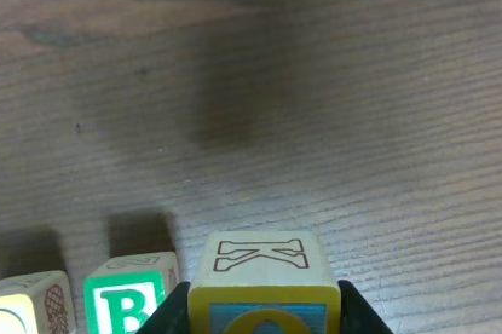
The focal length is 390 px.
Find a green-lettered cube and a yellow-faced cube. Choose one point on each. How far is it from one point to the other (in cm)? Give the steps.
Green-lettered cube: pixel (130, 283), depth ≈ 14.6 cm
Yellow-faced cube: pixel (265, 298), depth ≈ 7.4 cm
Offset across the image ≈ 5.2 cm
Depth offset = 14.6 − 7.4 = 7.2 cm
Total distance = √(offset across the image² + depth offset²) = √(5.2² + 7.2²) = 8.9 cm
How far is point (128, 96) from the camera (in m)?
0.172
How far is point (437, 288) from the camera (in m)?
0.179
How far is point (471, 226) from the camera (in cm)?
17.9
